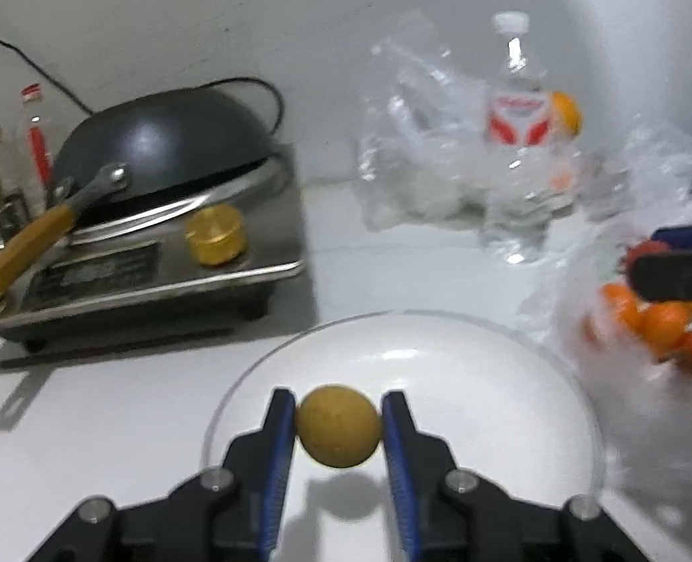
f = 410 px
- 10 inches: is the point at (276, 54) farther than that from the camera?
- Yes.
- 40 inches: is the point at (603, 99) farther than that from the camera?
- No.
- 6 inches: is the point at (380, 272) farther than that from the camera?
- Yes.
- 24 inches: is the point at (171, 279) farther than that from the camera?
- No.
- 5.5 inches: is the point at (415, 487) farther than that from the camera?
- No.
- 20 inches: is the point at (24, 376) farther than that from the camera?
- No.
